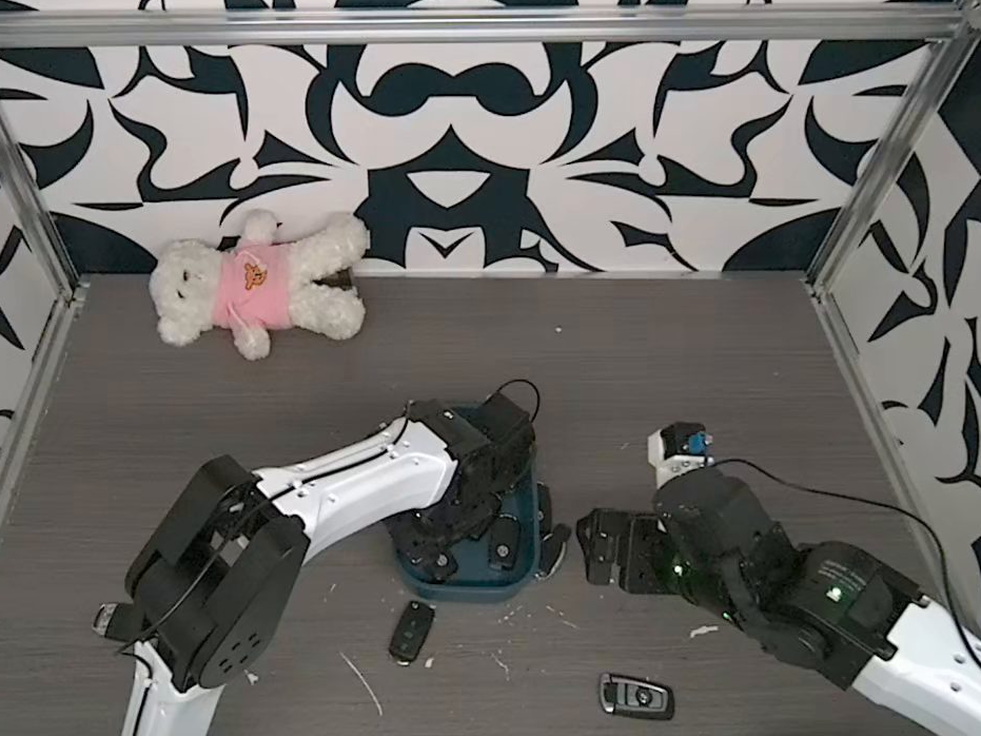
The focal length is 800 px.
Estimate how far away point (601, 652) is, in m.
0.87
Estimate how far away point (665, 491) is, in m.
0.59
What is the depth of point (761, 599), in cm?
55.5
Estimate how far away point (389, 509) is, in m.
0.60
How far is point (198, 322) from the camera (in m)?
1.12
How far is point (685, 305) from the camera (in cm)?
124.5
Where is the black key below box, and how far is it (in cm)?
(412, 626), 87.3 cm
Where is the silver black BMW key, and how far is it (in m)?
(632, 697), 0.827 m
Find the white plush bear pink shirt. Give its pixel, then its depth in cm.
(253, 288), 110.3 cm
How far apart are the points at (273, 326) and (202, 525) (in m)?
0.59
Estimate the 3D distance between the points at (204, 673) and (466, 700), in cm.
41.9
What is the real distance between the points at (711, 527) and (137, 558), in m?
0.40
